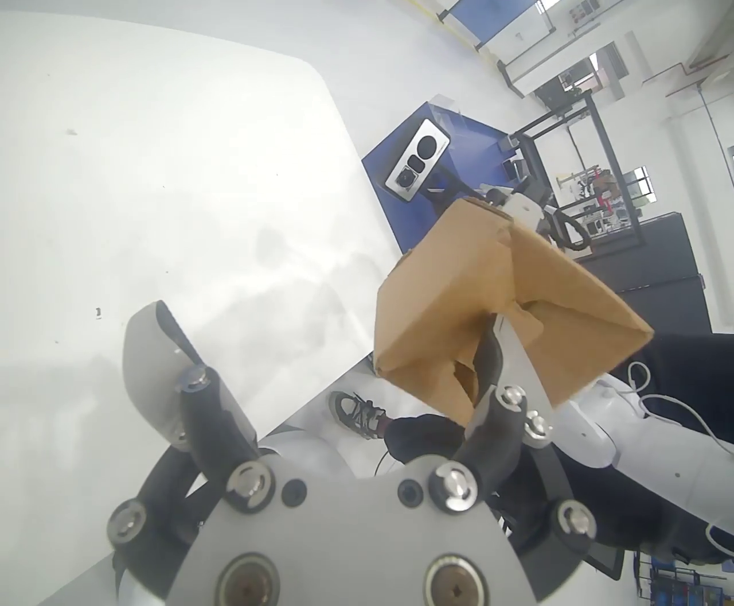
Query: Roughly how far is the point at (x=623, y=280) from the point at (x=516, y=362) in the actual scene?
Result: About 16.1 ft
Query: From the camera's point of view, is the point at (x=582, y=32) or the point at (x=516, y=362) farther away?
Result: The point at (x=582, y=32)
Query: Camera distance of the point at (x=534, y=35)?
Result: About 13.5 ft
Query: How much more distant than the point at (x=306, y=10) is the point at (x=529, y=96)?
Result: About 12.0 ft
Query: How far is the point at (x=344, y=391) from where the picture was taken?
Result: About 4.1 ft
